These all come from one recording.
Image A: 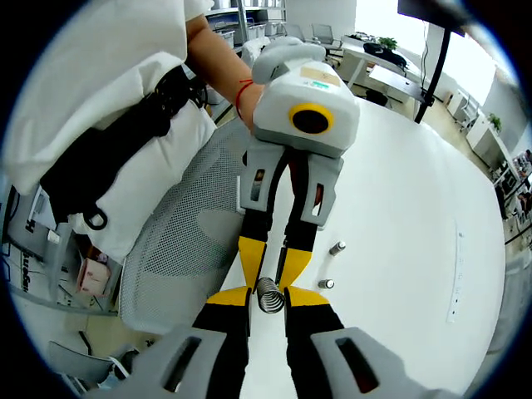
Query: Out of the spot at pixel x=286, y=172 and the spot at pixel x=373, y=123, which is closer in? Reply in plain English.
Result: Closer: the spot at pixel x=286, y=172
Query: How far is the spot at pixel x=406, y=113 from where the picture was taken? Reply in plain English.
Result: 1758 mm, roughly.
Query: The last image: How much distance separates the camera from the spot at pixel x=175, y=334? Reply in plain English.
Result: 47 mm from the camera.
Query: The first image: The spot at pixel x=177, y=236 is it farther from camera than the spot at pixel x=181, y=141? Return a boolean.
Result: True
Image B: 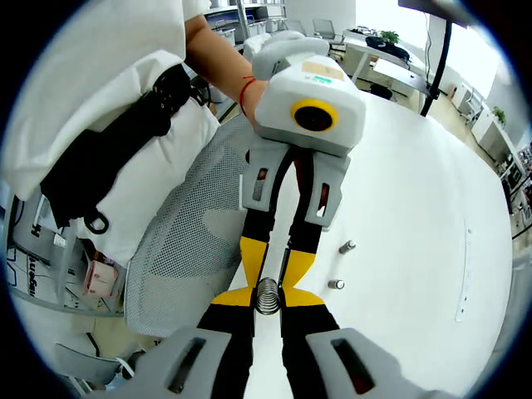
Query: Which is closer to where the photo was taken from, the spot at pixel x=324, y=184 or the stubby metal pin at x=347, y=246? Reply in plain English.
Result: The spot at pixel x=324, y=184 is nearer the lens.
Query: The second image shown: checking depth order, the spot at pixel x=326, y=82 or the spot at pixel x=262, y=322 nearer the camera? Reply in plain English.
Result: The spot at pixel x=326, y=82 sits closer.
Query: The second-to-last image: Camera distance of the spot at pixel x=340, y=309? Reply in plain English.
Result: The spot at pixel x=340, y=309 sits about 265 mm away.
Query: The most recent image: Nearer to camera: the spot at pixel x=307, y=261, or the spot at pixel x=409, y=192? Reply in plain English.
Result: The spot at pixel x=307, y=261.
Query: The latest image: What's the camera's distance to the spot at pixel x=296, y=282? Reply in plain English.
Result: It's roughly 129 mm from the lens.
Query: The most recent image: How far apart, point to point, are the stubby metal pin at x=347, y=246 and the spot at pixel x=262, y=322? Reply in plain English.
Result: ~199 mm
